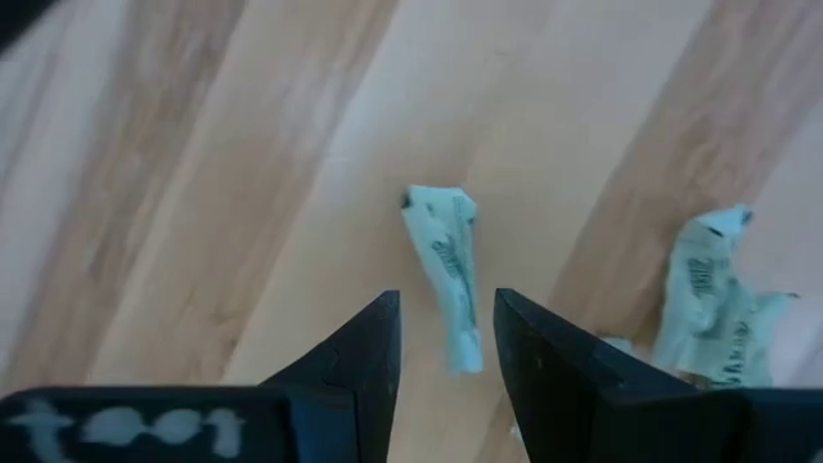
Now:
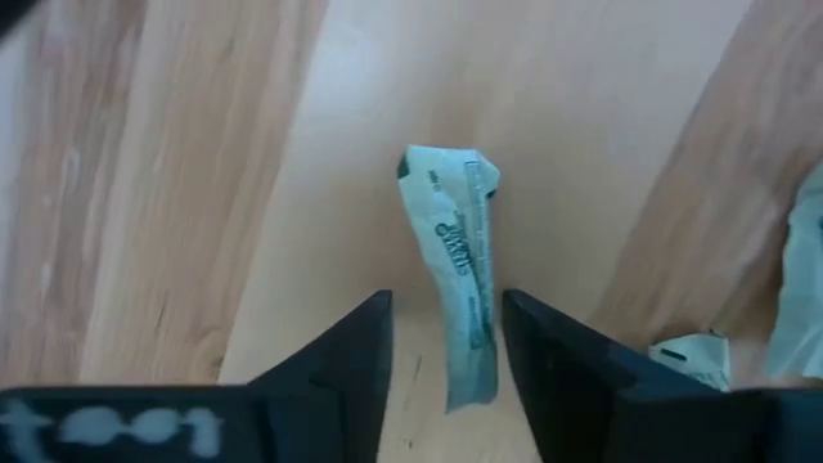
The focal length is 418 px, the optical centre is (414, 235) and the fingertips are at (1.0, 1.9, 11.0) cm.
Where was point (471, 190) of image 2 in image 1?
[457, 217]
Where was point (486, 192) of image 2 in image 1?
[467, 218]
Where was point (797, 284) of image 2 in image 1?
[675, 304]
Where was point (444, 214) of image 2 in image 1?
[438, 234]
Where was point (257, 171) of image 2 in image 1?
[290, 190]
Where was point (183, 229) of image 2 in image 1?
[220, 231]
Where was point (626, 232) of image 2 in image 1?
[564, 259]
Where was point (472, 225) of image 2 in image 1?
[459, 242]
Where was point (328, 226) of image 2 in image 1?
[340, 238]
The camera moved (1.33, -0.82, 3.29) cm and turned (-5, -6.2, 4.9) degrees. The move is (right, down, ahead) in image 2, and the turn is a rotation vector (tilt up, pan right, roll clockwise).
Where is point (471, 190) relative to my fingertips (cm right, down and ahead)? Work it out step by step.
Match in image 1: (457, 217)
Lens distortion: small
Without the rotation = (457, 217) rotated by (5, 6.2, -4.9) degrees = (501, 174)
Parallax in x = 501 - 471 = 30 px
Pixels from centre = 501 - 414 = 87 px
Depth = (focal length * move right - pixels from centre * move ahead) / parallax = (418 * 1.33 - 87 * 3.29) / 30 = (555.94 - 286.23) / 30 = 269.71 / 30 = 9.0 cm
Right of the camera = (x - centre x) * depth / focal length = (471 - 414) * 9.0 / 418 = 1.2 cm
Down from the camera = (y - centre y) * depth / focal length = (190 - 235) * 9.0 / 418 = -1.0 cm
Offset = (right, down, depth) - fingertips = (1.2, -1.0, 9.0) - (1.0, 1.9, 11.0) = (0.2, -2.9, -2.0) cm
Between the fingers? no
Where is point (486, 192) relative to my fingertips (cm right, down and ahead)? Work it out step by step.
Match in image 1: (467, 218)
Lens distortion: small
Without the rotation = (467, 218) rotated by (5, 6.2, -4.9) degrees = (511, 174)
Parallax in x = 511 - 486 = 25 px
Pixels from centre = 511 - 414 = 97 px
Depth = (focal length * move right - pixels from centre * move ahead) / parallax = (418 * 1.33 - 97 * 3.29) / 25 = (555.94 - 319.13) / 25 = 236.81 / 25 = 9.5 cm
Right of the camera = (x - centre x) * depth / focal length = (486 - 414) * 9.5 / 418 = 1.6 cm
Down from the camera = (y - centre y) * depth / focal length = (192 - 235) * 9.5 / 418 = -1.0 cm
Offset = (right, down, depth) - fingertips = (1.6, -1.0, 9.5) - (1.0, 1.9, 11.0) = (0.6, -2.9, -1.5) cm
Between the fingers? no
